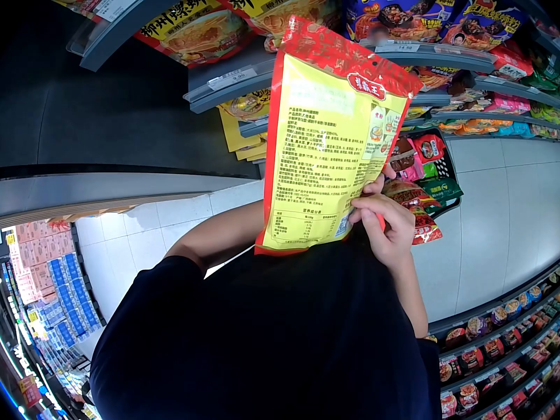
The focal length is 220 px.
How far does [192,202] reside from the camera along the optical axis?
162.9 cm

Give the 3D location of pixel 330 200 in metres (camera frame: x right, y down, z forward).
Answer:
(0.054, -0.010, 0.227)

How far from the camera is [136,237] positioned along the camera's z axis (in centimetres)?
180.6

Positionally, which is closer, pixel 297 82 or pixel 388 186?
pixel 297 82

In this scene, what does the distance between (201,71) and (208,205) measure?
1.217 metres

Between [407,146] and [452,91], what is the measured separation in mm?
310

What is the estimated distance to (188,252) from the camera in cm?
29.7

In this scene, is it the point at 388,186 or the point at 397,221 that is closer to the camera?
the point at 397,221

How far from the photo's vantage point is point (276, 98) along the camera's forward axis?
0.168m

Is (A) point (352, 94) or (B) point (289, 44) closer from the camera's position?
(B) point (289, 44)

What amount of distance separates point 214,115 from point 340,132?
2.590 ft

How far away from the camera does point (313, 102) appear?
0.166m

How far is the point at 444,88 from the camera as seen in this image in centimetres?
51.7

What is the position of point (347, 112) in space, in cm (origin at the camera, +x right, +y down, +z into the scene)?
(6.1, -9.1, 17.8)

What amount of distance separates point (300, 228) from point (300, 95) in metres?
0.143

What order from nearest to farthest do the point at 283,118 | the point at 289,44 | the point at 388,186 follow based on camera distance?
the point at 289,44
the point at 283,118
the point at 388,186

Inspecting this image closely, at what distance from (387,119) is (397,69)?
6.9 centimetres

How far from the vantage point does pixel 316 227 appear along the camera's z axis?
24.7 cm

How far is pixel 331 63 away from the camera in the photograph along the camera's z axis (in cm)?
16.2

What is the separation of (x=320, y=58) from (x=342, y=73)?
1.16 inches

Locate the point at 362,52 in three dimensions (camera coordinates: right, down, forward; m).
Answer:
(0.080, -0.160, 0.161)

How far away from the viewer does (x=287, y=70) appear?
152 millimetres

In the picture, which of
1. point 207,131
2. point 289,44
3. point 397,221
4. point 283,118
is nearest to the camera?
point 289,44
